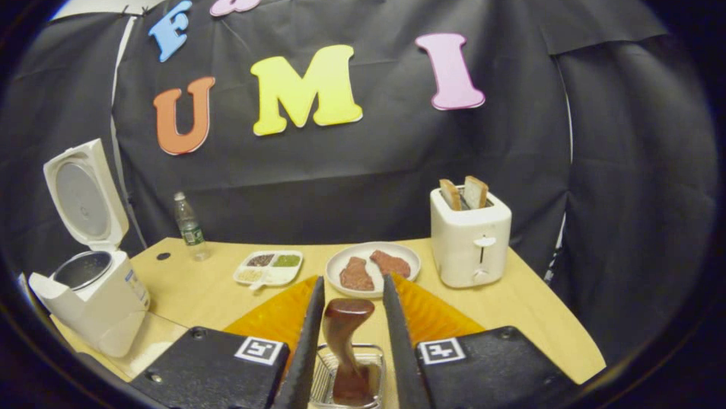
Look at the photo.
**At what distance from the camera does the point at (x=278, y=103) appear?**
657 millimetres

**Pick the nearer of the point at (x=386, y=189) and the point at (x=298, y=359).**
The point at (x=298, y=359)

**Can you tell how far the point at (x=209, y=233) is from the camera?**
758 millimetres

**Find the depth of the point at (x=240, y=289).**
449 millimetres

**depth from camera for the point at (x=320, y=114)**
664 millimetres

